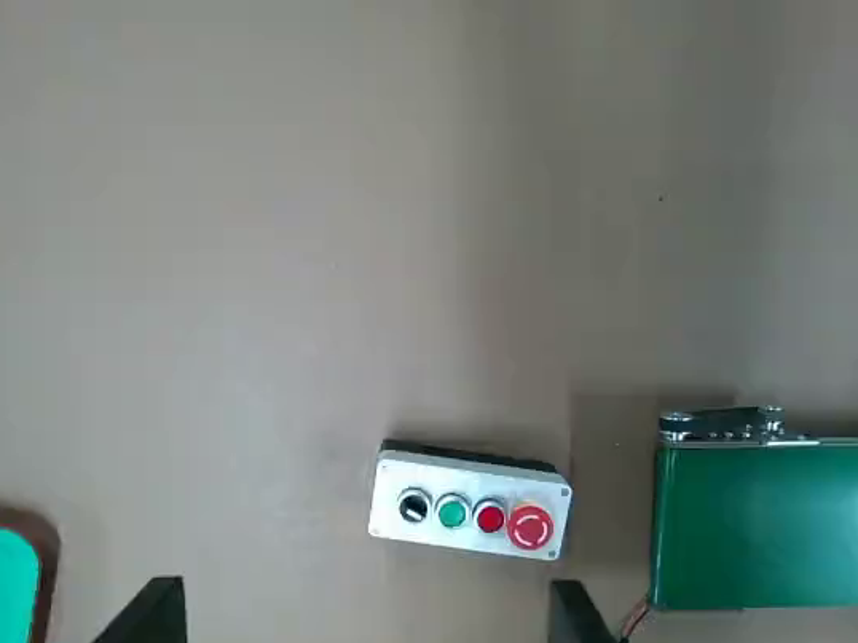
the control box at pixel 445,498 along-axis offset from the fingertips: 36.6 cm.
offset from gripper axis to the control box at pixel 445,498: Right by 3.7 cm, down by 9.0 cm.
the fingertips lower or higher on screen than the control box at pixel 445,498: Lower.
